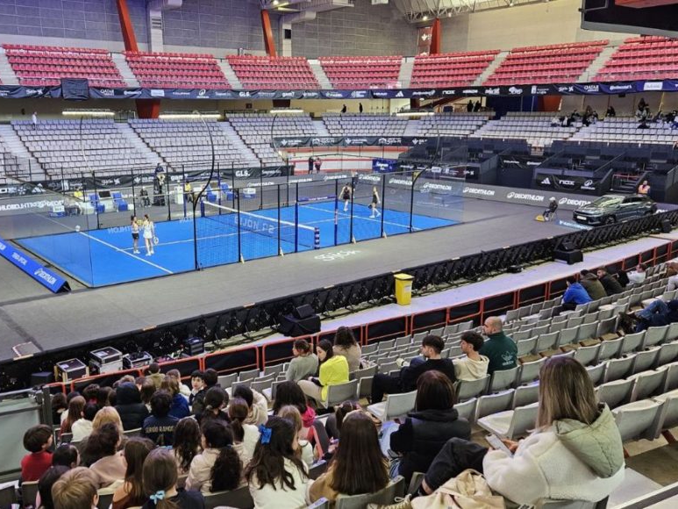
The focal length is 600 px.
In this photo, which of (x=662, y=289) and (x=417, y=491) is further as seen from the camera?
(x=662, y=289)

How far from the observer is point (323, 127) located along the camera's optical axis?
172 ft

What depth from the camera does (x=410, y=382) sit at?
708cm

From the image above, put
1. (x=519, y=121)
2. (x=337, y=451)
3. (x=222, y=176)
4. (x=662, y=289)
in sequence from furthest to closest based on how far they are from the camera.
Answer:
(x=519, y=121) → (x=222, y=176) → (x=662, y=289) → (x=337, y=451)

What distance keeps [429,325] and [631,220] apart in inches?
612

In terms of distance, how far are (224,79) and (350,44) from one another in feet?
56.2

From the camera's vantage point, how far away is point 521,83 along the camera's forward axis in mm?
45715

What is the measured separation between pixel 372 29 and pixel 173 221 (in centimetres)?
3893

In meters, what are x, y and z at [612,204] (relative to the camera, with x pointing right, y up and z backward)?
(12.67, 2.35, -29.11)

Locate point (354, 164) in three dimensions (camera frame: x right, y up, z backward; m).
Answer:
(1.14, 6.73, -45.24)

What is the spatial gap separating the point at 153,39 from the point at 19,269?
31507 millimetres

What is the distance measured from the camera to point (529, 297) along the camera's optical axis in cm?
1690

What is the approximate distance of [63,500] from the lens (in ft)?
11.3

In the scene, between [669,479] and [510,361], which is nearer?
[669,479]

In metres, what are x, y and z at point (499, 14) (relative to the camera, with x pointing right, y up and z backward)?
(14.31, 21.52, -55.29)

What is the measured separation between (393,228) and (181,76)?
25102mm

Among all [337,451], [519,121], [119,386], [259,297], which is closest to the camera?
[337,451]

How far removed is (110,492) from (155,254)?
18.6 m

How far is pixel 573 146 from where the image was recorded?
39.0 metres

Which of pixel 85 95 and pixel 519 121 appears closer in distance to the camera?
pixel 85 95

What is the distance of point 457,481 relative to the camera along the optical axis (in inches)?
144

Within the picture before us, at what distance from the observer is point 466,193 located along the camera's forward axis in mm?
39418

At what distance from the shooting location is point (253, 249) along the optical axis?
22.8 meters
